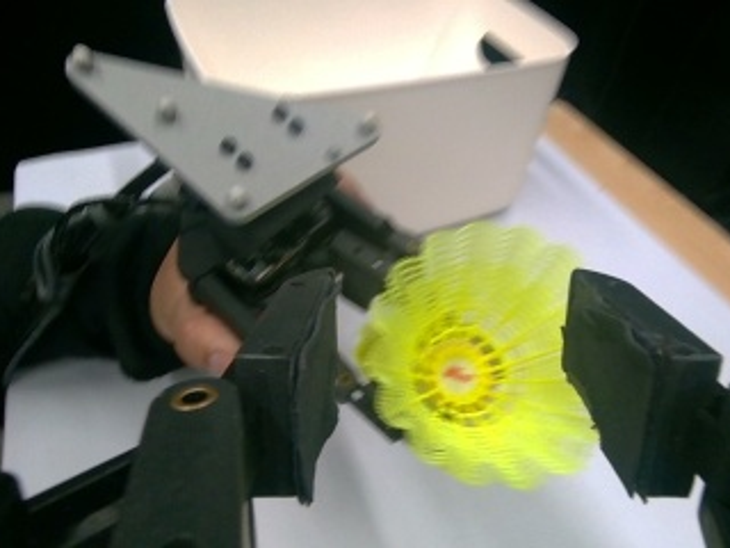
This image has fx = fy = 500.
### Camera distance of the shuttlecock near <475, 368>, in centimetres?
18.2 cm

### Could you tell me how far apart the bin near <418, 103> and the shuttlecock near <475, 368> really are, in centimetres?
18.5 cm

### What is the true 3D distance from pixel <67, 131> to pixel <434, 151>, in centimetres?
99.8 cm

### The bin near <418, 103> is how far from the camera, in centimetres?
30.3 cm

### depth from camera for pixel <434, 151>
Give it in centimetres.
33.9 cm

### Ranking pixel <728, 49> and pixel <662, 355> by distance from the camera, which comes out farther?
pixel <728, 49>

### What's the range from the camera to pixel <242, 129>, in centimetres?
16.7 cm

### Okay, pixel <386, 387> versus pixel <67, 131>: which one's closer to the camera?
pixel <386, 387>

